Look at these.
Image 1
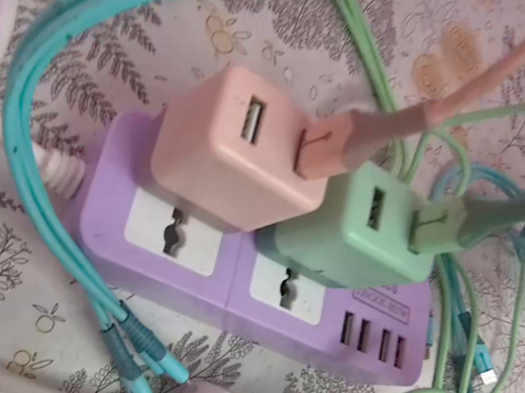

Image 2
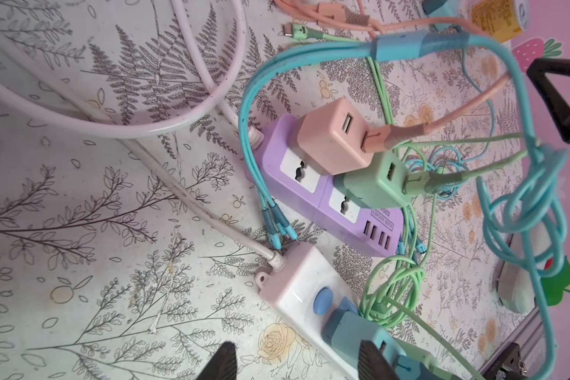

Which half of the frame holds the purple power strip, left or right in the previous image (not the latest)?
right
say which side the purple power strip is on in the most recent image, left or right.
right
